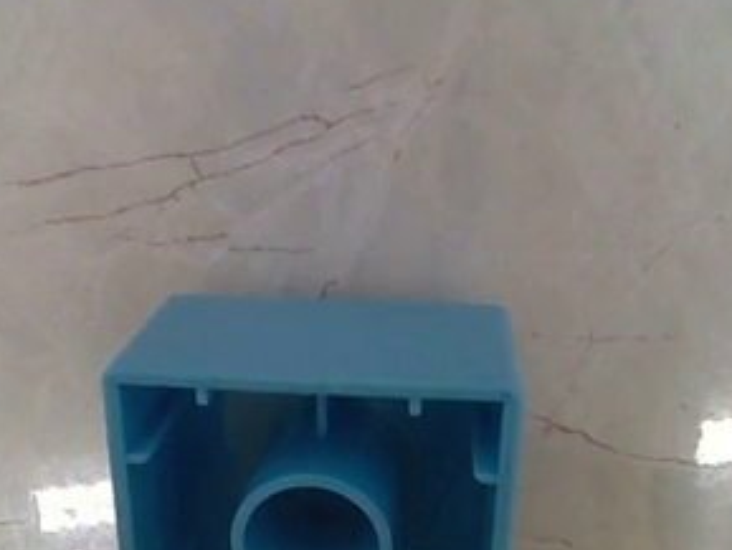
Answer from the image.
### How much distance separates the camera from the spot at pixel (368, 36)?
Approx. 9.0 cm.

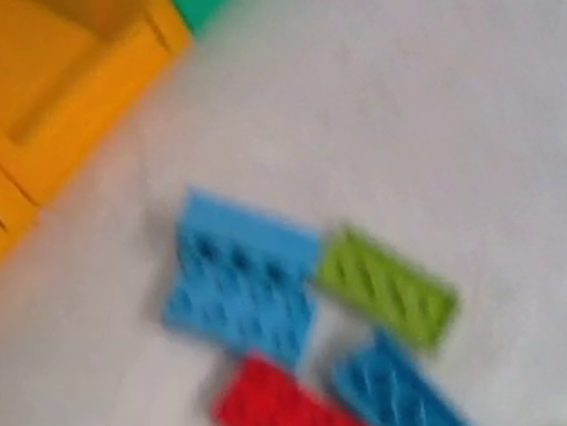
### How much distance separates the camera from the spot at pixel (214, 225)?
Approx. 31.3 cm.

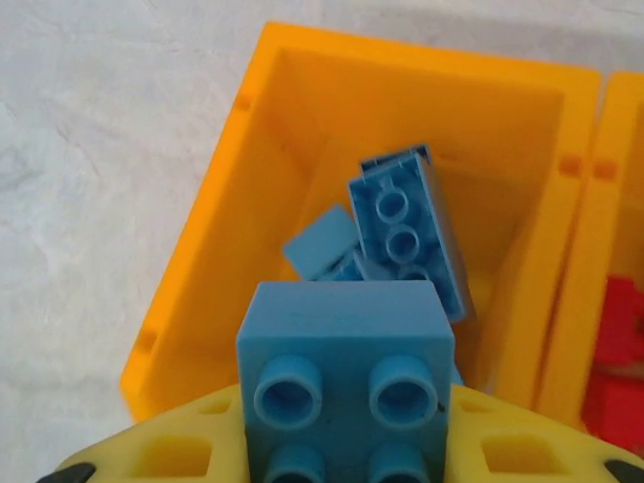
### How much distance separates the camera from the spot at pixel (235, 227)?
Approx. 17.7 cm.

